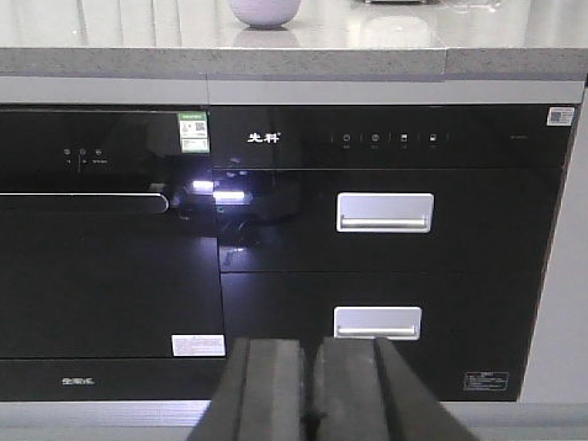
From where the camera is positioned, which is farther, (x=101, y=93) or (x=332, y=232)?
(x=332, y=232)

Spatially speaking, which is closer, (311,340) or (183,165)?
(183,165)

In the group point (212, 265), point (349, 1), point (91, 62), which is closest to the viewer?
point (91, 62)

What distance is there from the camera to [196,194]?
1029mm

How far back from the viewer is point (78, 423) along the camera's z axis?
50.36 inches

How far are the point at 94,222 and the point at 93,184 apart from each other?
71mm

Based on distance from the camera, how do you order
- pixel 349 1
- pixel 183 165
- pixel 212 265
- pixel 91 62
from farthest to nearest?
pixel 349 1, pixel 212 265, pixel 183 165, pixel 91 62

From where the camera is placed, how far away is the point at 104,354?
1.19 meters

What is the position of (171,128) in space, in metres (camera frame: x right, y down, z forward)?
(-0.194, -0.146, 0.978)

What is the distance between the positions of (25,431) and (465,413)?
914 millimetres

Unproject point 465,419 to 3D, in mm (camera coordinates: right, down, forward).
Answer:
(356, 414, 1263)

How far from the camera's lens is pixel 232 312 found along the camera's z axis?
3.750ft

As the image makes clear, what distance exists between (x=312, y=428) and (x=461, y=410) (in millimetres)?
1267

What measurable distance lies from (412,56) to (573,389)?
2.526 ft

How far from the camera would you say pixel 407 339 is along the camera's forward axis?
116.6 cm

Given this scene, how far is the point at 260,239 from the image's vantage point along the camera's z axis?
1.07 meters

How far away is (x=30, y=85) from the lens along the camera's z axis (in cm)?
95.6

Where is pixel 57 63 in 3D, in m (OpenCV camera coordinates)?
(-0.356, -0.237, 0.936)

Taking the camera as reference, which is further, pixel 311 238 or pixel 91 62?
pixel 311 238

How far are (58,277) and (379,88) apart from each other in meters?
0.65

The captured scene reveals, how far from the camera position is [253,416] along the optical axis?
8.7 cm

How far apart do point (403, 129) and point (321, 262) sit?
0.28 m

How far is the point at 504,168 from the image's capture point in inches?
39.72
